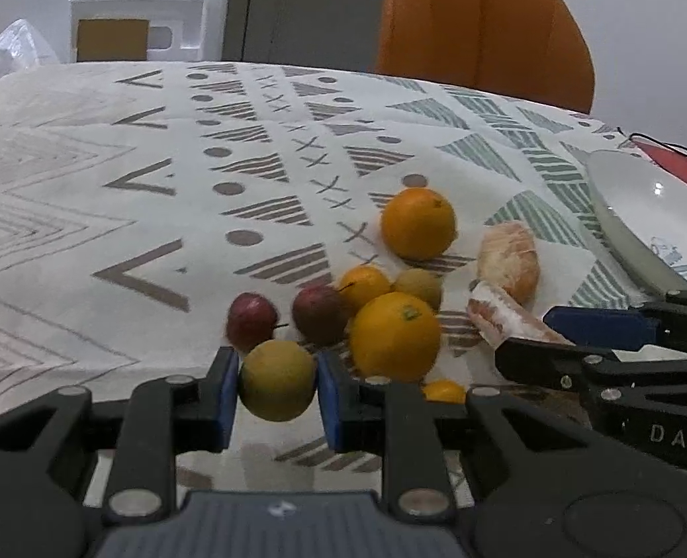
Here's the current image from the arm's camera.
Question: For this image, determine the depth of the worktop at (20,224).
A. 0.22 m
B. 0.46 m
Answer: A

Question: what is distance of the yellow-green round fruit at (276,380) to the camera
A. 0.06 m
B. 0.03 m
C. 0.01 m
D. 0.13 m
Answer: D

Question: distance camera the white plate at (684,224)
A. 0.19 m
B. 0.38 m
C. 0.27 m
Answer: B

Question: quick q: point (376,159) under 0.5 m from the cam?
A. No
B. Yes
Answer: B

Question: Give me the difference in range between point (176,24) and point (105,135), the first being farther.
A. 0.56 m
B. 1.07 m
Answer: B

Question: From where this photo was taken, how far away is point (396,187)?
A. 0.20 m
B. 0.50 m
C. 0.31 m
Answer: C

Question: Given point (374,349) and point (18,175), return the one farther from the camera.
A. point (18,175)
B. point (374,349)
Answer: A

